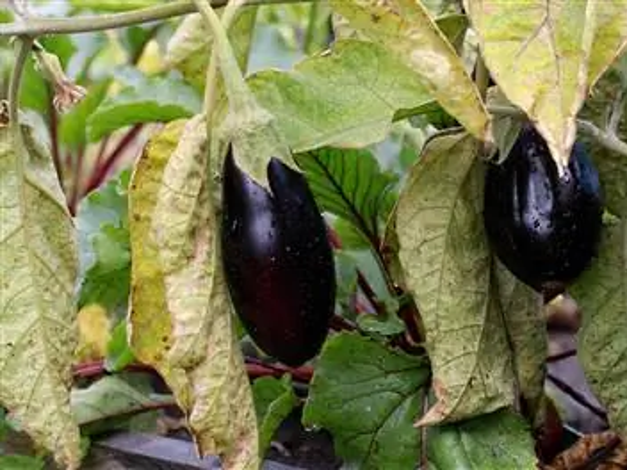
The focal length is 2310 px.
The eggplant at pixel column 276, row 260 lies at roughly 4 feet from the camera.
